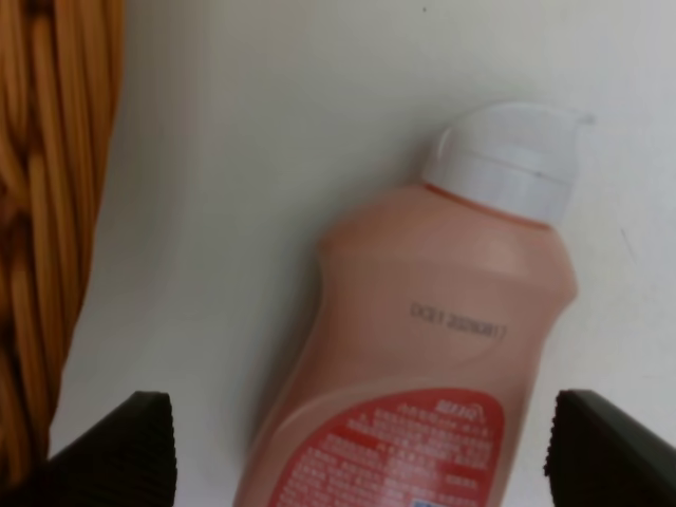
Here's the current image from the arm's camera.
From the lens, the point at 276,125 is about 13 centimeters away.
For the point at 156,302 versus the point at 129,481, the deeper object is the point at 156,302.
The point at 608,151 has a depth from the camera of 13 centimeters.
Between the point at 301,68 and the point at 434,282, the greater distance from the camera belongs to the point at 301,68.
Measured from the camera, the point at 303,482 is 12 centimeters away.
